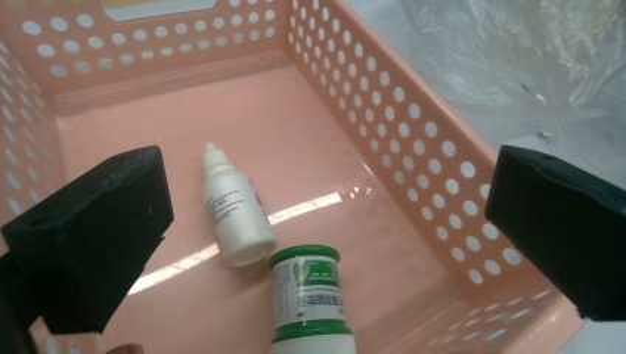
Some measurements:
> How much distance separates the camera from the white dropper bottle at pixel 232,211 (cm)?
17.6cm
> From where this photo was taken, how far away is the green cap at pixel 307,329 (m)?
0.141m
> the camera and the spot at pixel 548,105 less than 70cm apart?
yes
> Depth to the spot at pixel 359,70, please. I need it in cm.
21.6cm
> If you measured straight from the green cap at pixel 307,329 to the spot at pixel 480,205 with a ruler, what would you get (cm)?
10.6cm
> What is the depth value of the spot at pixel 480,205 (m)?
0.164m
